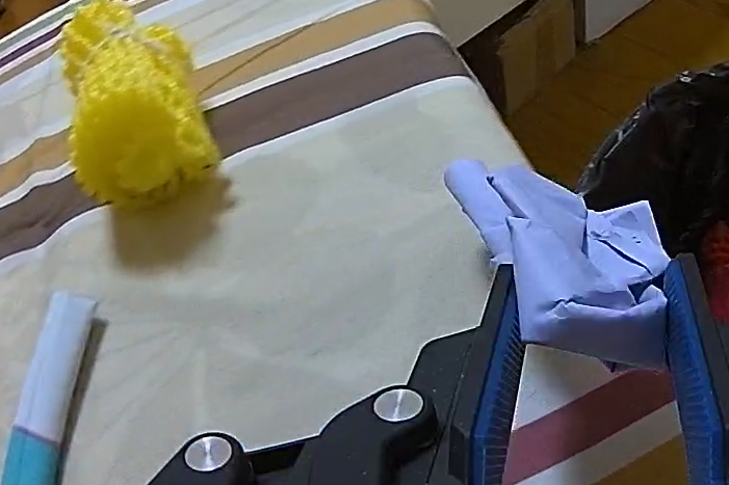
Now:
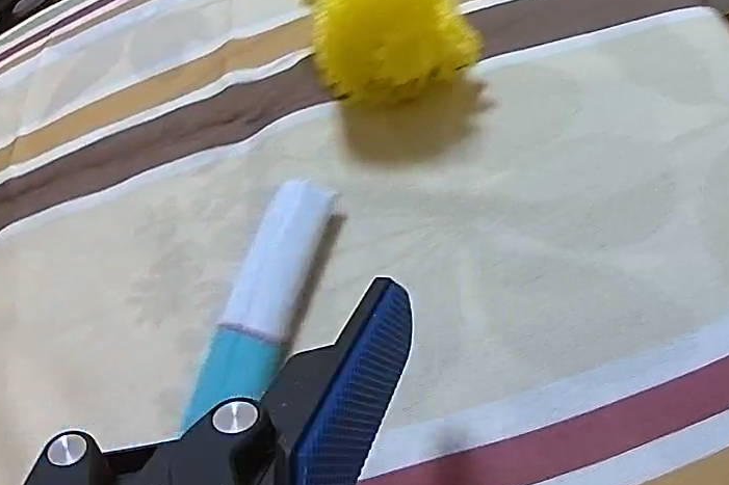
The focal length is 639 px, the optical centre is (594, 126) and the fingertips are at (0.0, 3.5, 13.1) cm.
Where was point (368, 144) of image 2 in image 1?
[131, 248]
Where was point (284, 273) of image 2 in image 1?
[55, 380]
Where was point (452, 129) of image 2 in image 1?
[201, 229]
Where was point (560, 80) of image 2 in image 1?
[301, 171]
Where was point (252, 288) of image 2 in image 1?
[32, 394]
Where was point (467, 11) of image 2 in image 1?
[230, 100]
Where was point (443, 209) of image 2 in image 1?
[185, 313]
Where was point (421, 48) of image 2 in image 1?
[158, 156]
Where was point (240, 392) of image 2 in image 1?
out of view
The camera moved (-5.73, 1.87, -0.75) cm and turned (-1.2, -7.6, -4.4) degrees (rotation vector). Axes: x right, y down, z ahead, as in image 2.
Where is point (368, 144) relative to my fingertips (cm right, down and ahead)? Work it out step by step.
In image 1: (131, 248)
Lens distortion: too large to triangulate
Depth ≈ 18.7 cm
Right of the camera ≈ -6.9 cm
Down from the camera ≈ 0.6 cm
Offset = (right, down, depth) - fingertips = (-6.9, 0.6, 18.7) - (0.0, 3.5, 13.1) = (-6.9, -2.9, 5.6) cm
Between the fingers? no
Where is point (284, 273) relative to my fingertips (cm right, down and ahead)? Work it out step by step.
In image 1: (55, 380)
Lens distortion: too large to triangulate
Depth ≈ 14.5 cm
Right of the camera ≈ -7.8 cm
Down from the camera ≈ 3.7 cm
Offset = (right, down, depth) - fingertips = (-7.8, 3.7, 14.5) - (0.0, 3.5, 13.1) = (-7.8, 0.2, 1.4) cm
Between the fingers? no
